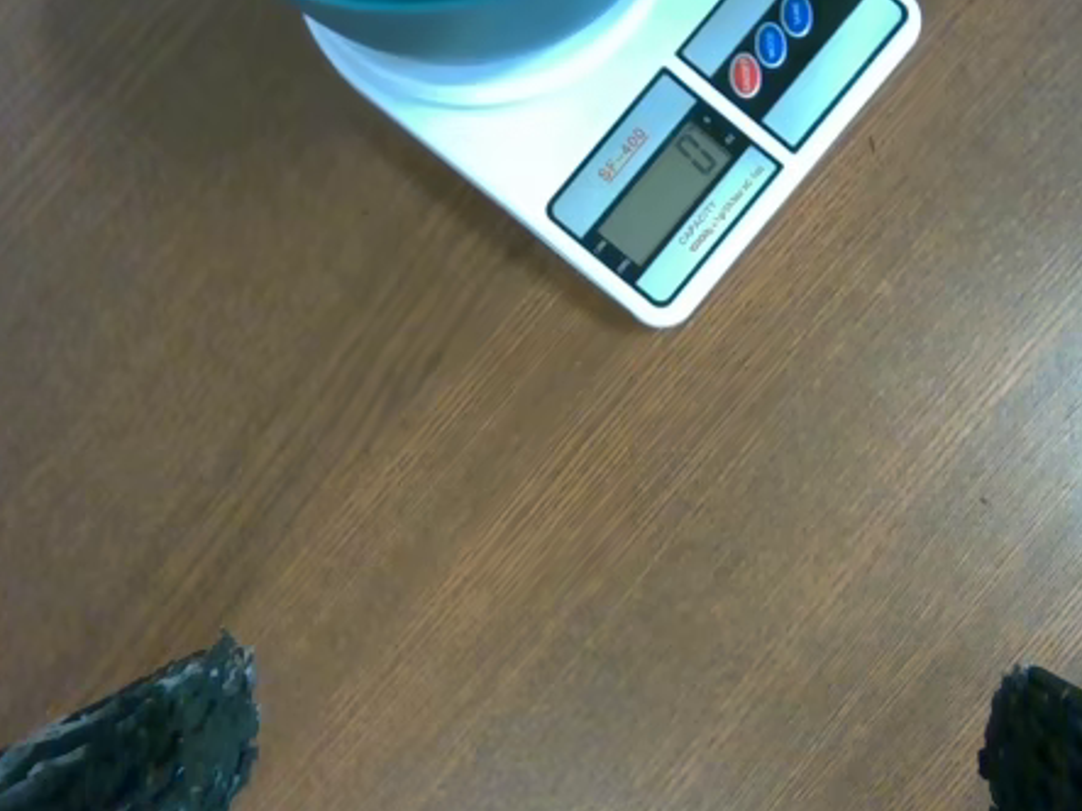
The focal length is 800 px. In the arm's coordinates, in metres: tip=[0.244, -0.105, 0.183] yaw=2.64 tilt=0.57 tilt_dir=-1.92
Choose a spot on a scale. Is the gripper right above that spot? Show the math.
Scale: pixel (646, 130)
Where the gripper would land: (681, 570)
Offset right in the picture: about -0.013 m
Offset up in the picture: about 0.156 m
Picture right, in the arm's axes = (cos(yaw), sin(yaw)) = (cos(2.64), sin(2.64)) = (-0.877, 0.481)
Picture up, in the arm's axes = (-sin(yaw), cos(yaw)) = (-0.481, -0.877)
Move = offset right * picture right + offset up * picture up = -0.013 * (-0.877, 0.481) + 0.156 * (-0.481, -0.877) = (-0.064, -0.143) m
New position = tip + move = (0.244, -0.105) + (-0.064, -0.143) = (0.180, -0.248) m
Length of the move = sqrt((-0.064)^2 + (-0.143)^2) = 0.157 m
Lined up (within 0.02 m)? 0.157 >= 0.02, so no
